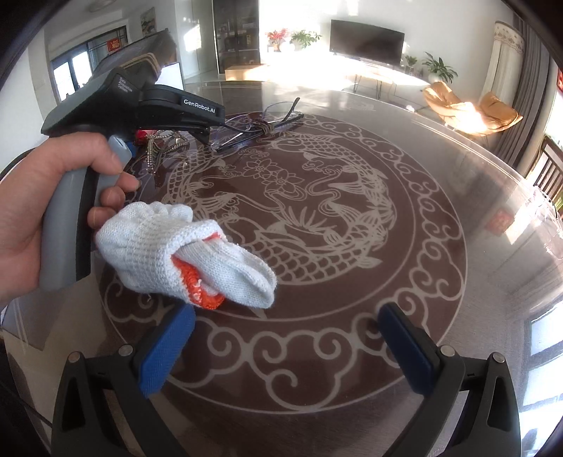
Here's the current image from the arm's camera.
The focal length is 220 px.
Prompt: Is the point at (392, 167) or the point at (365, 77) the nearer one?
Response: point at (392, 167)

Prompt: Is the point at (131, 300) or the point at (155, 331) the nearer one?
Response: point at (155, 331)

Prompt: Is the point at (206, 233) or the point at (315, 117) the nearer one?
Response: point at (206, 233)

